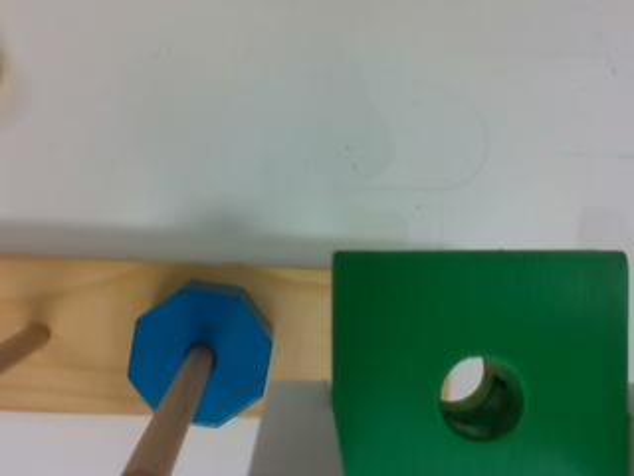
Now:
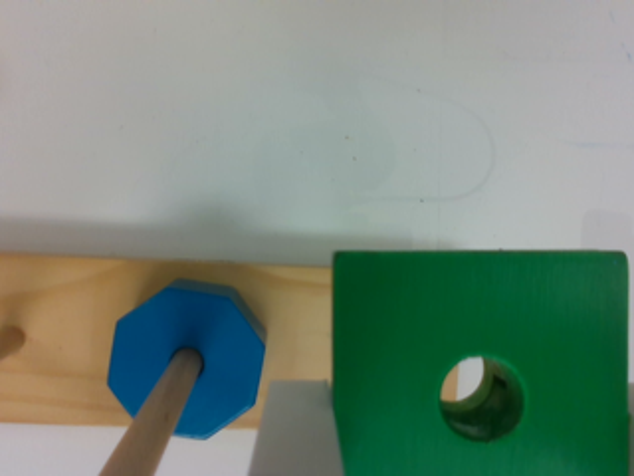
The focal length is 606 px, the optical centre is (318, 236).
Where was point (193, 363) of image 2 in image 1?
[206, 358]
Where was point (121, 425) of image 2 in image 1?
[141, 414]
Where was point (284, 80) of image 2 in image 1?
[289, 93]
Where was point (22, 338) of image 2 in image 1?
[48, 334]
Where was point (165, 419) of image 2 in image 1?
[184, 410]
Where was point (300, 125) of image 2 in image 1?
[304, 136]
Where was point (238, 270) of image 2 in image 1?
[247, 272]
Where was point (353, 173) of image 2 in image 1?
[354, 180]
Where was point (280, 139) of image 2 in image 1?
[285, 149]
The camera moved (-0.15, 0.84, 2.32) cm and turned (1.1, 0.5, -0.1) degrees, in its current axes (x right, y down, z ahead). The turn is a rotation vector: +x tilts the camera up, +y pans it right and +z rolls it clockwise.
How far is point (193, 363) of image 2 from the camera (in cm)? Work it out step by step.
Match in image 1: (206, 358)
Lens distortion: small
Corrected for the turn = (206, 358) rotated by (-1.1, -0.5, 0.1) degrees = (200, 370)
Shift in x = 200 - 193 = 7 px, too small to triangulate
Depth ~ 26.8 cm
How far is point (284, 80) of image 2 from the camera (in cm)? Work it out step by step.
Match in image 1: (289, 93)
Lens distortion: small
Corrected for the turn = (289, 93) rotated by (-1.1, -0.5, 0.1) degrees = (284, 105)
Shift in y = 105 - 80 = 25 px
Pixels from centre = 105 - 236 = -131 px
Depth = (focal length * move down - pixels from centre * move ahead) / shift = (606 * 0.84 - (-131) * 2.32) / 25 = (509.04 - (-303.92)) / 25 = 812.96 / 25 = 32.5 cm
